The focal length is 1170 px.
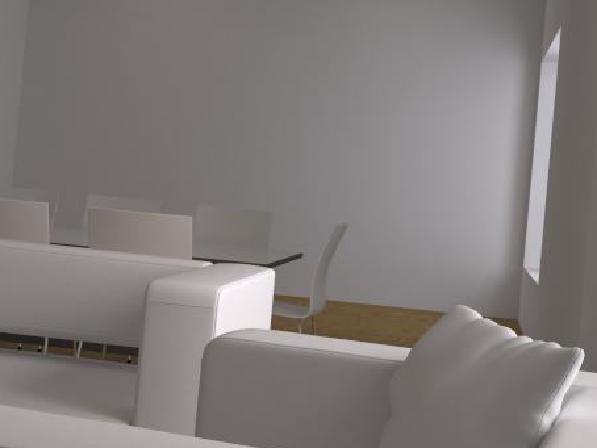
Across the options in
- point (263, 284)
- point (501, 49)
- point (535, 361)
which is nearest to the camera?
point (535, 361)

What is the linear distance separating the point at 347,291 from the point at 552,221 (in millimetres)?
3945

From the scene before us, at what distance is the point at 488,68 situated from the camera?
11.2 metres

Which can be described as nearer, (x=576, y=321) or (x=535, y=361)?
(x=535, y=361)

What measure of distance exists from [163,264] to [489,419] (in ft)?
6.46

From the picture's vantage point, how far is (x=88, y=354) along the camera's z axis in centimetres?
689

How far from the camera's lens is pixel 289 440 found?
1.98m

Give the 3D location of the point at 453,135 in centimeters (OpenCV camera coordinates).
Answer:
(149, -85, 1127)

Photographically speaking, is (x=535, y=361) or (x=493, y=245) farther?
(x=493, y=245)

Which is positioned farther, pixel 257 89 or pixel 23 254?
pixel 257 89

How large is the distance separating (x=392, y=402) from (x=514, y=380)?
323 millimetres

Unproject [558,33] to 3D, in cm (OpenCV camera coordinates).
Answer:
(202, -148, 902)

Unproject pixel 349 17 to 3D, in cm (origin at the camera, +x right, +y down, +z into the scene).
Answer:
(50, -203, 1139)

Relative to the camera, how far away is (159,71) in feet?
38.3

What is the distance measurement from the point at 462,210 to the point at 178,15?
11.3ft

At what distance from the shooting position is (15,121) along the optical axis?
11834 millimetres

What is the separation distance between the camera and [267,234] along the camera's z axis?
23.1 feet

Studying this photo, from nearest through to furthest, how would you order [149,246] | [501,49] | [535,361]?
[535,361] → [149,246] → [501,49]

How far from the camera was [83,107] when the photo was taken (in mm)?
11795

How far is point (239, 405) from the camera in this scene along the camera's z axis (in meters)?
2.01

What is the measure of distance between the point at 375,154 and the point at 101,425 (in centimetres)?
1023

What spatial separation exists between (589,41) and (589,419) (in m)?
5.01

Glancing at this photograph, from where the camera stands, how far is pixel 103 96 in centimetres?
1176
